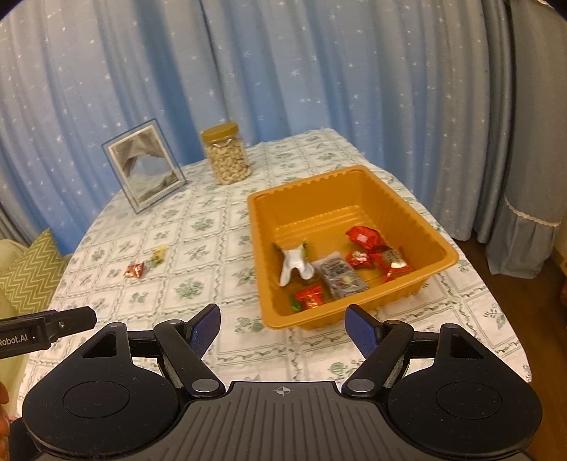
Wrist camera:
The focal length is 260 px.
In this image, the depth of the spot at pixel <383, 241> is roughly 34.3 cm.
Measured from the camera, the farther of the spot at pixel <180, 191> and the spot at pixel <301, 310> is the spot at pixel <180, 191>.
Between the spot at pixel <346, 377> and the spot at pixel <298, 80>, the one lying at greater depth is the spot at pixel <298, 80>.
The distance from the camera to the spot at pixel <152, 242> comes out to 51.6 cm.
